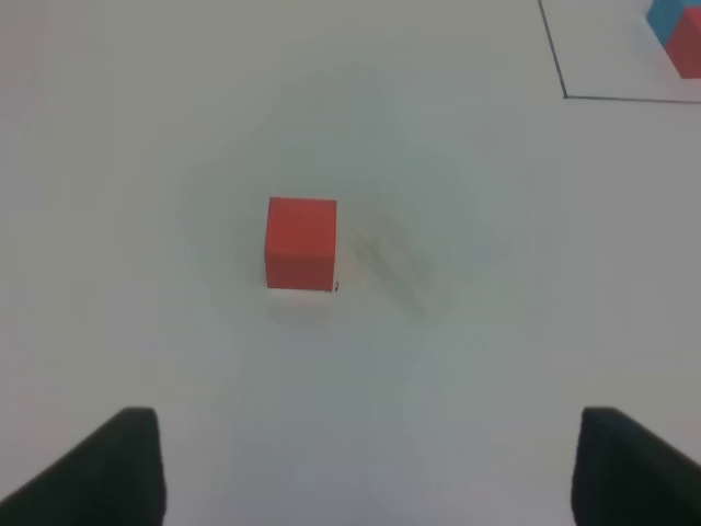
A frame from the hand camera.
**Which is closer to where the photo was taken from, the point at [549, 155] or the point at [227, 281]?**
The point at [227, 281].

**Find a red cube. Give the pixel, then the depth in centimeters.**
[301, 240], 35.9 centimetres

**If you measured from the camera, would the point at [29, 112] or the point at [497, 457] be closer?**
The point at [497, 457].

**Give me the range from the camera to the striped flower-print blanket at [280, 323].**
Not in this picture.

